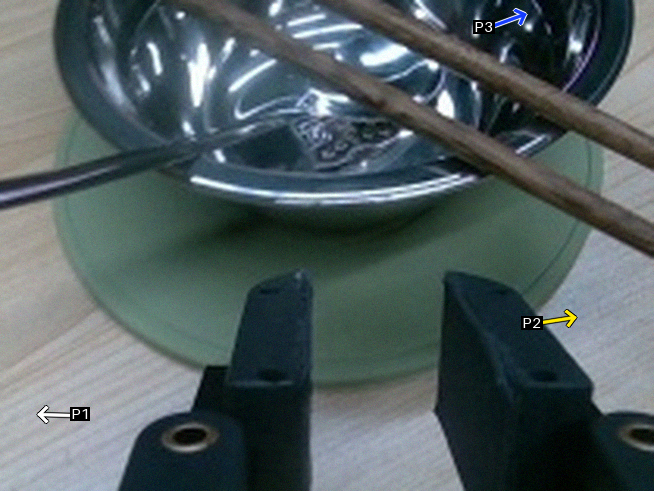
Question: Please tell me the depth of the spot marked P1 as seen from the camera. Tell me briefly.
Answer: From the viewpoint of this photo, the spot marked P1 is 16.2 centimetres away.

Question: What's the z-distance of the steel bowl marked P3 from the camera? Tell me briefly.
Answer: Looking through the camera, the steel bowl marked P3 is about 18.9 centimetres away.

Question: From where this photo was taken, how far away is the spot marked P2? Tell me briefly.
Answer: The spot marked P2 is at a depth of 17.2 centimetres.

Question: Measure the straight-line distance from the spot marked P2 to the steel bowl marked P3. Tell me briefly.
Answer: The spot marked P2 and the steel bowl marked P3 are 8.3 centimetres apart.

